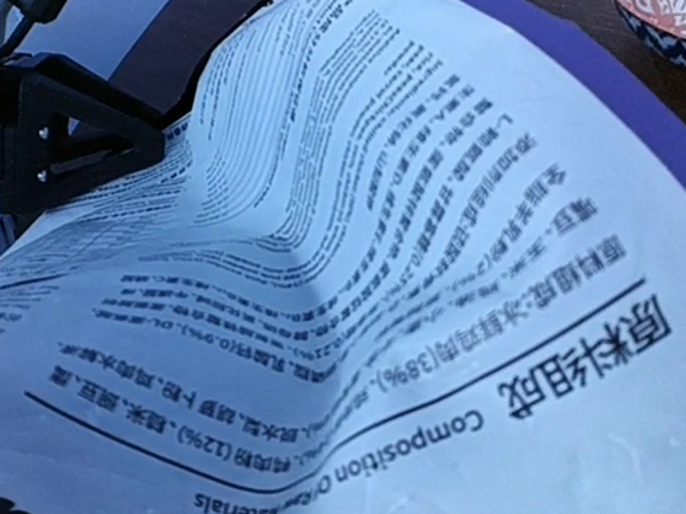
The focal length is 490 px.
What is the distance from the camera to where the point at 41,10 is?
181 millimetres

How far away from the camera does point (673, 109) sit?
7.39 inches

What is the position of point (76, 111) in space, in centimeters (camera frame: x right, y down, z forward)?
(-12.4, -6.6, 19.9)

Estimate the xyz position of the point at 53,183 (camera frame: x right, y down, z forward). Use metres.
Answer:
(-0.140, -0.034, 0.209)

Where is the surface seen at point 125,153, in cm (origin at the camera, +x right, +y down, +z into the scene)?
(-10.9, -5.1, 22.7)

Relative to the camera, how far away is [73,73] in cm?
23.8

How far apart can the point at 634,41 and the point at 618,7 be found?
5.5cm

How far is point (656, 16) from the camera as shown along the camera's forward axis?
192 mm

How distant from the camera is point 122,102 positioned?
10.07 inches

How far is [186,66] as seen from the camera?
1.370 ft

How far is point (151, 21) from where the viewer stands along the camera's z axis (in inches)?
20.41

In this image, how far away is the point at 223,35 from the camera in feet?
1.334

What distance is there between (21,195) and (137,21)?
41.8 cm

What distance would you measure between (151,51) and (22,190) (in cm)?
34.0

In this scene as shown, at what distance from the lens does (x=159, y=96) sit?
42.1cm
